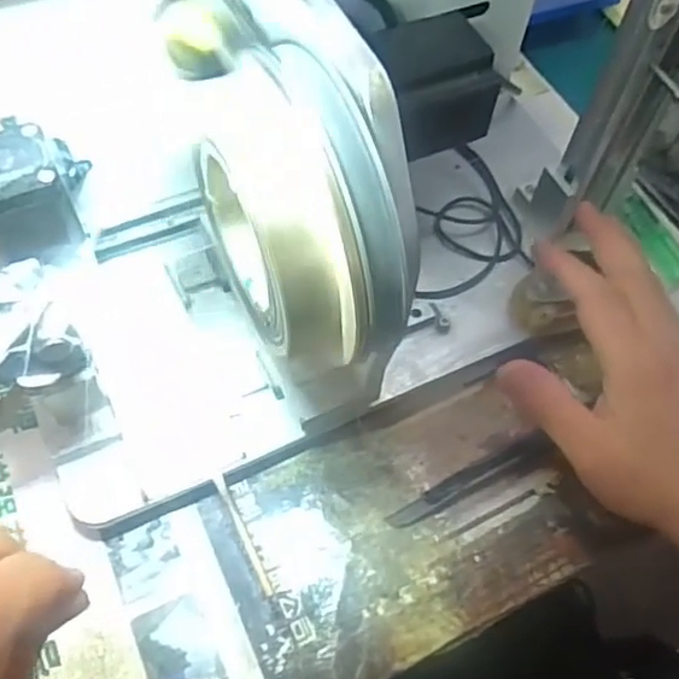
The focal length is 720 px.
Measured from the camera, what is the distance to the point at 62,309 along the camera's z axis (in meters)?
0.369

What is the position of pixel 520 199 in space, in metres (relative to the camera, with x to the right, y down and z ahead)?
(0.112, -0.086, 0.443)

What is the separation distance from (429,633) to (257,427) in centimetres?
12.8

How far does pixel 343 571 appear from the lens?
351 millimetres

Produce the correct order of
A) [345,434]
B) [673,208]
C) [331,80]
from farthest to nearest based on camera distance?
[673,208] → [345,434] → [331,80]

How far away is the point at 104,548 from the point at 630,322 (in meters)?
0.276

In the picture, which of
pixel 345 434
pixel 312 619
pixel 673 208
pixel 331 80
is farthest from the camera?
pixel 673 208

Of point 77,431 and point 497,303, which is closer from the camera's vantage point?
point 77,431

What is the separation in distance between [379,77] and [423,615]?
0.799 ft

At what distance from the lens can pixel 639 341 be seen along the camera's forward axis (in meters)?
0.341

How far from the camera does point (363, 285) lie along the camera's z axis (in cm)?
23.2

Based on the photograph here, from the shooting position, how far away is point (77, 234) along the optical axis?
0.365 m

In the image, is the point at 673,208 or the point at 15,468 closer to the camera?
the point at 15,468

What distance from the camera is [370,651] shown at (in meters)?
0.333

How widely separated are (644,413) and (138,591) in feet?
0.823

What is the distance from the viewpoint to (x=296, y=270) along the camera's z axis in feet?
0.791

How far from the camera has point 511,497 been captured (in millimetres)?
374

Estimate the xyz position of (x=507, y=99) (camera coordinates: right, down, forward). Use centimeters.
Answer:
(11.6, -16.6, 49.8)

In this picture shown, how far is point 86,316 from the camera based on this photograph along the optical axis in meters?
0.373

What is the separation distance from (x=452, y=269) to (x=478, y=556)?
6.48 inches

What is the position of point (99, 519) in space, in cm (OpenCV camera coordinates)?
(-11.3, 8.5, 34.6)

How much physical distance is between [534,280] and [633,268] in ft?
0.166
